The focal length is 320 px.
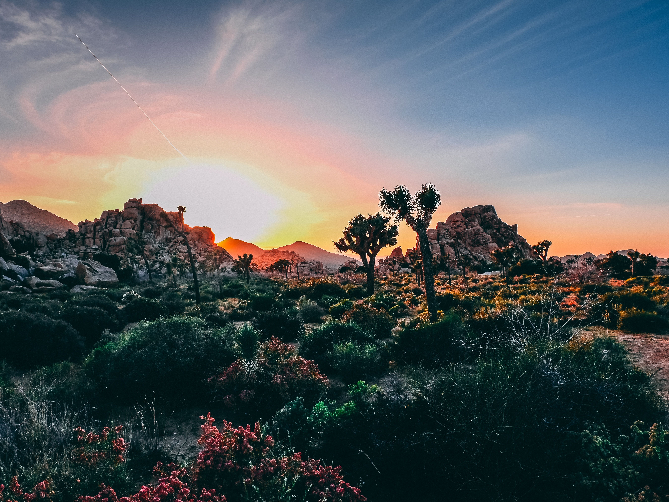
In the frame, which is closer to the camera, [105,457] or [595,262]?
[105,457]

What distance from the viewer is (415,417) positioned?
527 cm

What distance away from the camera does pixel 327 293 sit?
1064 inches

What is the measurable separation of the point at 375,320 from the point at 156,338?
8.48 metres

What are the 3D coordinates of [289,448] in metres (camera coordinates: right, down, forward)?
(-0.66, 2.83, 4.53)

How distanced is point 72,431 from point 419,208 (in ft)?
54.0

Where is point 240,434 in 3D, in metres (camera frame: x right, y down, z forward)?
(-1.05, 2.04, 3.48)

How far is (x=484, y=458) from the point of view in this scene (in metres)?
4.55

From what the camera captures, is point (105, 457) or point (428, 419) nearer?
point (105, 457)

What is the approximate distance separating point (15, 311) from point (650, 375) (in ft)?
57.1

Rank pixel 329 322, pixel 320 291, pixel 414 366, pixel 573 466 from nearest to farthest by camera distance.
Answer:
pixel 573 466
pixel 414 366
pixel 329 322
pixel 320 291

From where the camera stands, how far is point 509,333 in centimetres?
936

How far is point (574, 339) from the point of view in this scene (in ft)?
30.2

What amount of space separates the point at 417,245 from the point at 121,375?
70234 mm

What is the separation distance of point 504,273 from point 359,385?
4087 cm

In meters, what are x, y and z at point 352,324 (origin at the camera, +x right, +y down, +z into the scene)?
(0.64, 2.76, 11.82)

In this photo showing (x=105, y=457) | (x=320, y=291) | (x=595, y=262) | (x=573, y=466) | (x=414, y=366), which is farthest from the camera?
(x=595, y=262)

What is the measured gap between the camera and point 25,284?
27945 millimetres

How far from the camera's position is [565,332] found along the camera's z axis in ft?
30.8

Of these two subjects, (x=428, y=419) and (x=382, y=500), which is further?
(x=428, y=419)

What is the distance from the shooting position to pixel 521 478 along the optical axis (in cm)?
433

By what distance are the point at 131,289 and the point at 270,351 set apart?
3021 cm

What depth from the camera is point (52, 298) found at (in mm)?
22484
